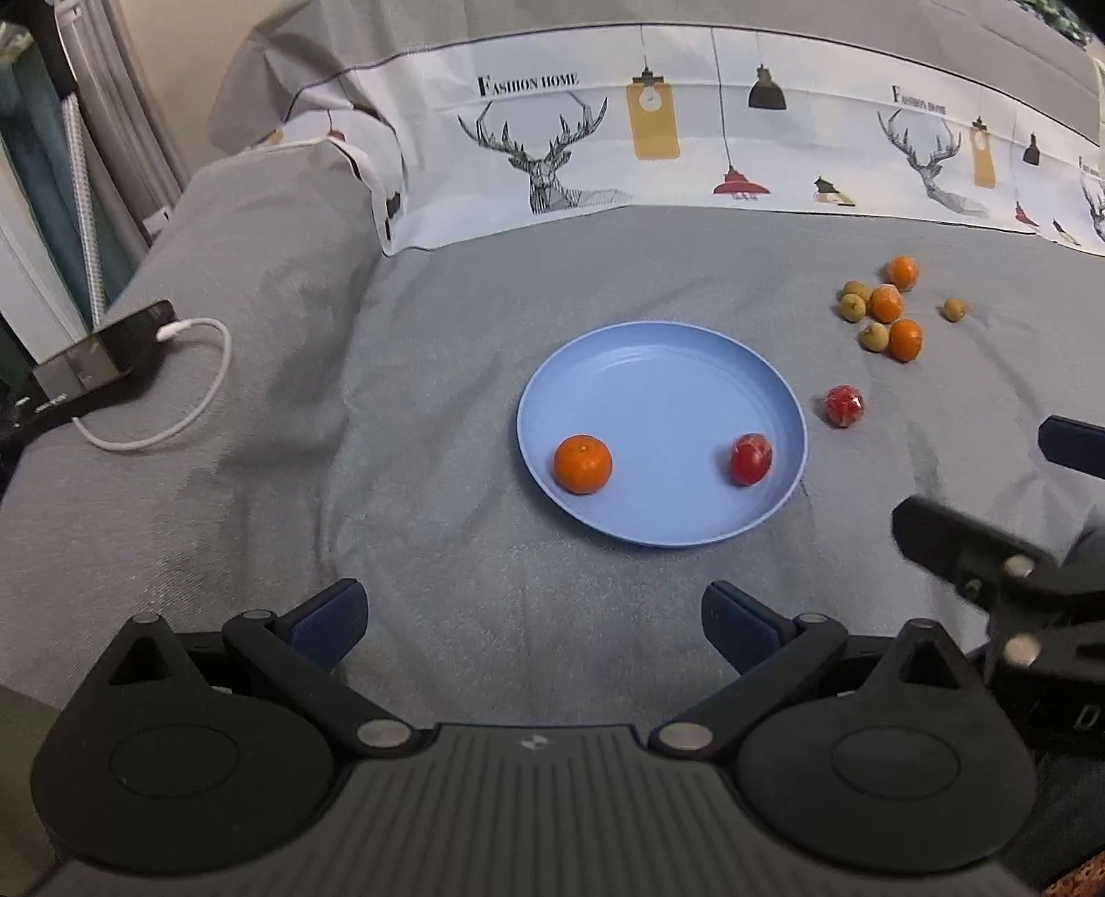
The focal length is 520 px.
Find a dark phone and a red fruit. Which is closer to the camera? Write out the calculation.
Dark phone: at (104, 352), depth ≈ 22.2 cm
Red fruit: at (751, 457), depth ≈ 31.3 cm
Comparison: 22.2 < 31.3
Answer: dark phone
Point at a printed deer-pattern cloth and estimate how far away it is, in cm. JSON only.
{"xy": [691, 159], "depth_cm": 58.3}
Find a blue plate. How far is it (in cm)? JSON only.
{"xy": [664, 387], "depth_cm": 38.1}
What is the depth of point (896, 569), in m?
0.27
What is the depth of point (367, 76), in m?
0.50
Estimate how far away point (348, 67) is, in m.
0.49
